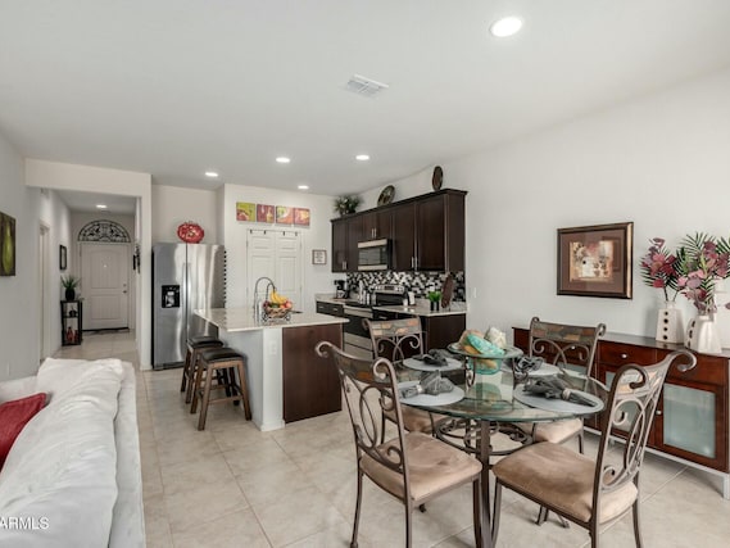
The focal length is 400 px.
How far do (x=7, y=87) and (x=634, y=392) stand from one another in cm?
426

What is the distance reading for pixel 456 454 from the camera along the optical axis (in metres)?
1.81

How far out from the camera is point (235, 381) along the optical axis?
3.96 m

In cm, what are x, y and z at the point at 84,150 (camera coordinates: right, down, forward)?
(-307, -135, 435)

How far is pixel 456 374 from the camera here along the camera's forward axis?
224 centimetres

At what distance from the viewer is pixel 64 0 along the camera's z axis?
196 cm

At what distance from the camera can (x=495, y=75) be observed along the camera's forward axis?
267 cm

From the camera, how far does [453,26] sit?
2146 millimetres

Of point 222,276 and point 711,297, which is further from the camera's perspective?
point 222,276

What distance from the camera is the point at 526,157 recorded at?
3905mm

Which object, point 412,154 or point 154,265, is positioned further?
point 154,265

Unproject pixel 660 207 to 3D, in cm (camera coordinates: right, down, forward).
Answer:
(221, -50, 294)

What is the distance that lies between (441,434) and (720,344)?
6.06 feet

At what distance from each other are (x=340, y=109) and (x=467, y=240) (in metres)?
2.15

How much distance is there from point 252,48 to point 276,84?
0.46 m

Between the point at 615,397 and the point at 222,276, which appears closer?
the point at 615,397

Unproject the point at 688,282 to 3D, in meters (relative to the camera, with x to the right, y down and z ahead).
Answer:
(2.10, 0.06, 2.55)

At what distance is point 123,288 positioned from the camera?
30.2 ft

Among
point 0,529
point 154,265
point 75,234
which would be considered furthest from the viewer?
point 75,234

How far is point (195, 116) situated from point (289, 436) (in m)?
2.80

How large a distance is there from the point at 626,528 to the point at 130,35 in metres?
3.76

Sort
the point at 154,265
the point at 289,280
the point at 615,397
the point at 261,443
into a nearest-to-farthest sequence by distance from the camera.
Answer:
the point at 615,397
the point at 261,443
the point at 154,265
the point at 289,280

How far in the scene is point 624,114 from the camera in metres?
3.14
